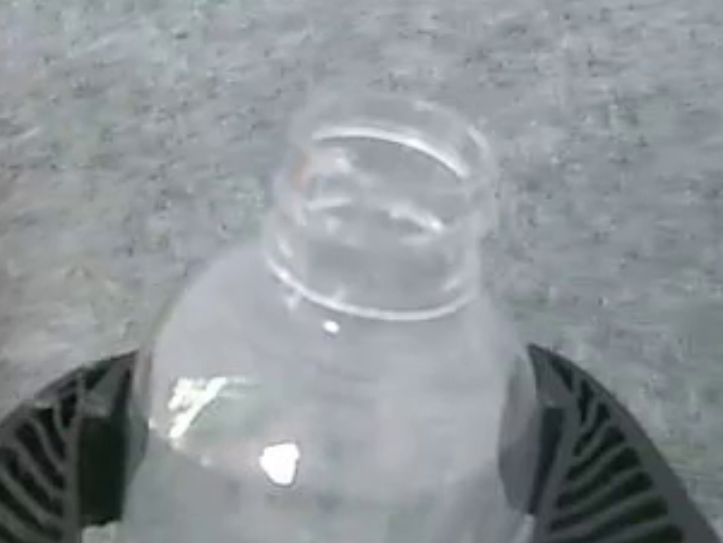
Work out how far the point at (27, 277) is from the camera's viewpoint. (in cm)
29.9 cm.

I want to know how far the point at (496, 258) is from the point at (541, 294). (in cm)
1.5 cm.

Any idea how far the point at (6, 253) is from the point at (70, 291)? (in cm)
2.5 cm.

Guess how far the point at (70, 291) is from the lens. (in cm)
29.5 cm.

How far from the camera would you say the point at (496, 258) is? (in cm)
28.3 cm.

what is distance of the point at (6, 253) to the camera
(in cm)
30.4 cm.

how far away is the point at (22, 364) from the camera in this shot
(in cm)
28.7 cm.

Measure the straight-line distance from the point at (553, 344) to the point at (27, 277). (in cm)
14.4 cm.

